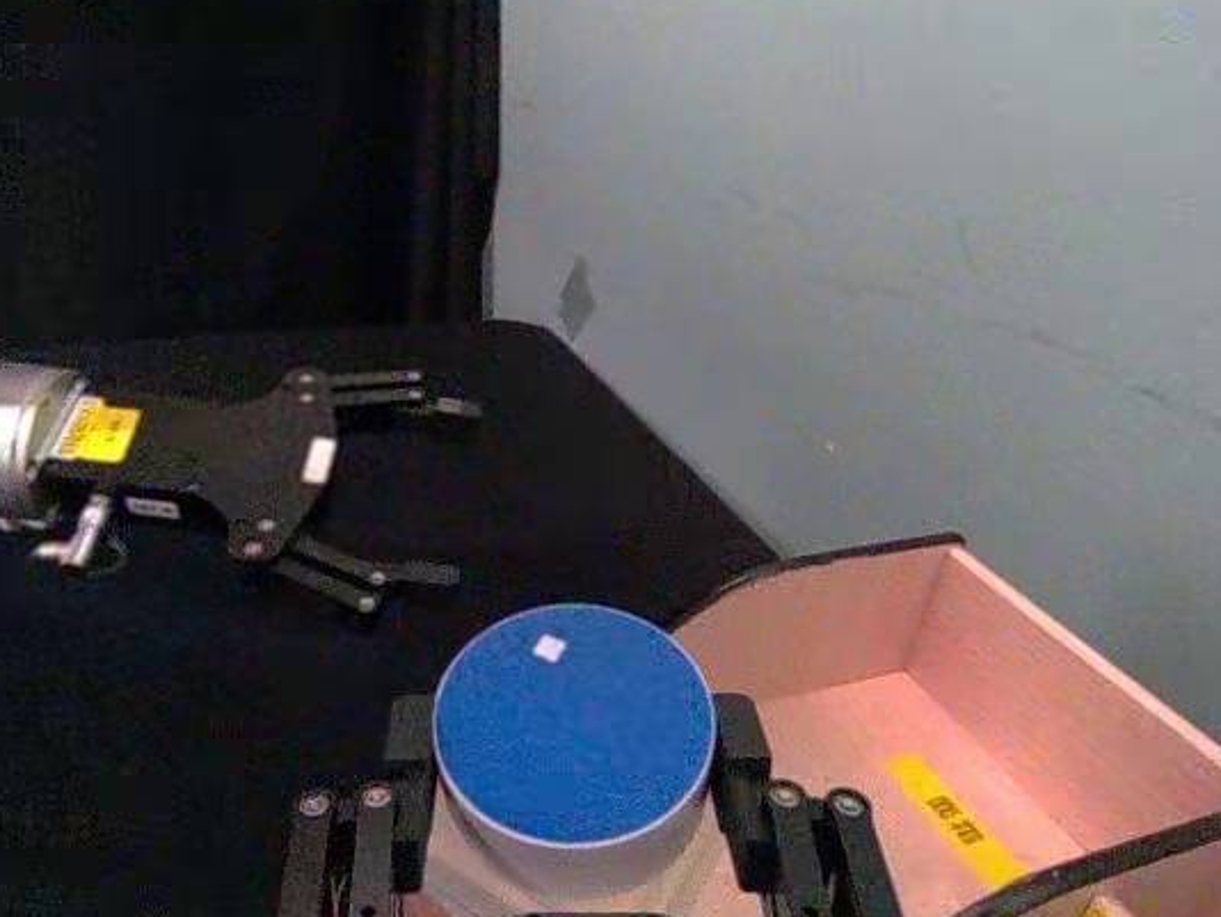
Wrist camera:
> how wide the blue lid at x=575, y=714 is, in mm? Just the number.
46
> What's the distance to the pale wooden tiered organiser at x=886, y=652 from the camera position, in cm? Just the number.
31.2
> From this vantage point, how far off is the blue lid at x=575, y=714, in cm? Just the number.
14.8
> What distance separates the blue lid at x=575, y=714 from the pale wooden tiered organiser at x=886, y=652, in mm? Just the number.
203
